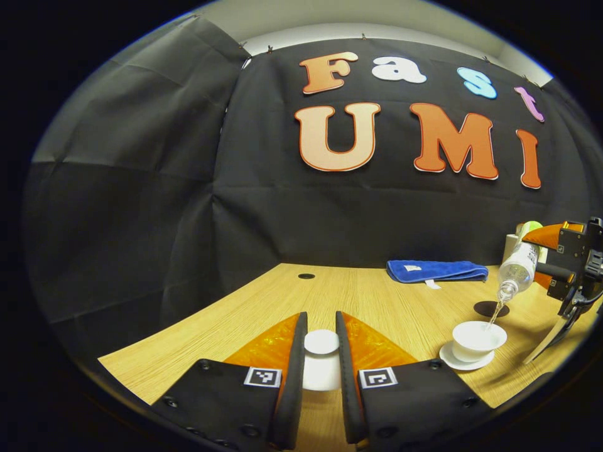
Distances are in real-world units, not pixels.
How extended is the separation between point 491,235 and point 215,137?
118.9cm

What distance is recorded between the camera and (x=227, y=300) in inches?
16.42

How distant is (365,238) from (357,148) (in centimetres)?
37.3

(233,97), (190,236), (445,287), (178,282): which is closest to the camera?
(445,287)

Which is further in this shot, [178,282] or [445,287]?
[178,282]

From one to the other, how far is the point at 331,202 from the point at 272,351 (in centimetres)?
66.1

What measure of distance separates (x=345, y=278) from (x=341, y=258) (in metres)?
0.12

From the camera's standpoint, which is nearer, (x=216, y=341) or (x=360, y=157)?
(x=216, y=341)

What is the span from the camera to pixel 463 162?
0.52 m

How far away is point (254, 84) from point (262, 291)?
3.187ft

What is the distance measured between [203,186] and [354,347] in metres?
0.73

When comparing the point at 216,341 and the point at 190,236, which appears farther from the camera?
the point at 190,236

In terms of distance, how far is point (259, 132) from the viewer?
2.393 ft

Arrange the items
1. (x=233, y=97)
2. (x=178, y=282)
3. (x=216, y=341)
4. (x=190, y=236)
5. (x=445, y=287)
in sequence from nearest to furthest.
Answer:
(x=216, y=341) → (x=445, y=287) → (x=178, y=282) → (x=190, y=236) → (x=233, y=97)

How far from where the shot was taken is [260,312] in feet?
1.23

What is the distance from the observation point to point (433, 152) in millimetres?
554

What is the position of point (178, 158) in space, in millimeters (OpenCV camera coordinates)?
(-400, -245, 523)

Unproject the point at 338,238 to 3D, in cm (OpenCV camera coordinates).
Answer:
(13.8, 5.1, 73.3)

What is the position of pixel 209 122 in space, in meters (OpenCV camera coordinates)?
(-0.364, -0.450, 0.621)

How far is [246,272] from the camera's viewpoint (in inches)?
31.18

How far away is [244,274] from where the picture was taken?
31.18 inches

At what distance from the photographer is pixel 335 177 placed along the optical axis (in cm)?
69.3

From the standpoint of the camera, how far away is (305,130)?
696 millimetres
